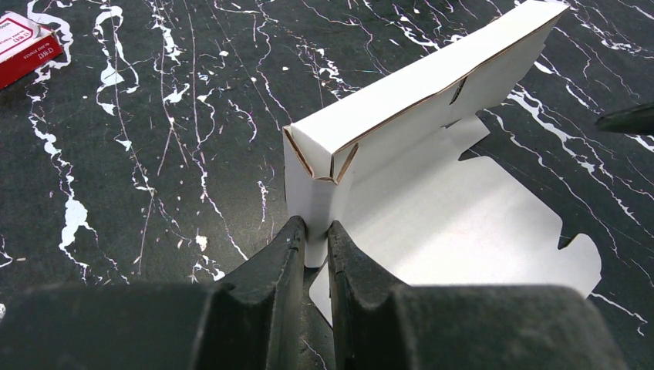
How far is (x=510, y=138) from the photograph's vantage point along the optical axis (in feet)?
0.796

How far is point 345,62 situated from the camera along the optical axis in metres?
0.265

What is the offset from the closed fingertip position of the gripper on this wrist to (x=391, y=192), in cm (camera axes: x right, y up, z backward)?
(4.6, 1.5, -5.7)

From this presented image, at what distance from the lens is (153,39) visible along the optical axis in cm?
25.3

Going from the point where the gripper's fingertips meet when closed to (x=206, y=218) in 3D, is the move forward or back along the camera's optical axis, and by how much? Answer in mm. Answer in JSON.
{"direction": "forward", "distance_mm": 34}

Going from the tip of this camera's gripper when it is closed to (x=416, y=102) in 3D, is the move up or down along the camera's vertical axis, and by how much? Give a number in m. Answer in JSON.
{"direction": "up", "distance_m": 0.050}

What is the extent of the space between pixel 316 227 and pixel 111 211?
118mm

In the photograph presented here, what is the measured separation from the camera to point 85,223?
174 millimetres

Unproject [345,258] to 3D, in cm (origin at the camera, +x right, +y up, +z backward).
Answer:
(0.7, -2.1, -9.8)

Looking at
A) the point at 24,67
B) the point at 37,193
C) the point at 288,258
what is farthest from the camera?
the point at 24,67

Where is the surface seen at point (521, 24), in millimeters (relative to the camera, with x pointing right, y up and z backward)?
(93, 76, -153)

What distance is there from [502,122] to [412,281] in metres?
0.153

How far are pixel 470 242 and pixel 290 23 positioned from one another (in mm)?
225

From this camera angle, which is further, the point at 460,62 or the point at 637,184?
the point at 637,184

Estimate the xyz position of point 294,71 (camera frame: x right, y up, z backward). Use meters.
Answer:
(-0.020, 0.089, -0.253)

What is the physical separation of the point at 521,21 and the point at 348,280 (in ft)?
0.500

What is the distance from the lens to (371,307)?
0.139ft

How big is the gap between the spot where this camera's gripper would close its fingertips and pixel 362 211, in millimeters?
55

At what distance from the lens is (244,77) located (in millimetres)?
243

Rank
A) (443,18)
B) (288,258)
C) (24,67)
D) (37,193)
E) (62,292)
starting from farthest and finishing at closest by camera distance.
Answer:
(443,18) → (24,67) → (37,193) → (288,258) → (62,292)

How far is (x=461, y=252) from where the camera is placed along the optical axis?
0.189m

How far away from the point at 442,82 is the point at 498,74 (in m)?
0.098

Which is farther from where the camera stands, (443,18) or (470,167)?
(443,18)

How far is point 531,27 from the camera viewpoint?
0.500 ft

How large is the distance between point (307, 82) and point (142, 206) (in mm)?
141

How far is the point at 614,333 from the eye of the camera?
17.6 centimetres

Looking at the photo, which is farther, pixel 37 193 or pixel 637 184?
pixel 637 184
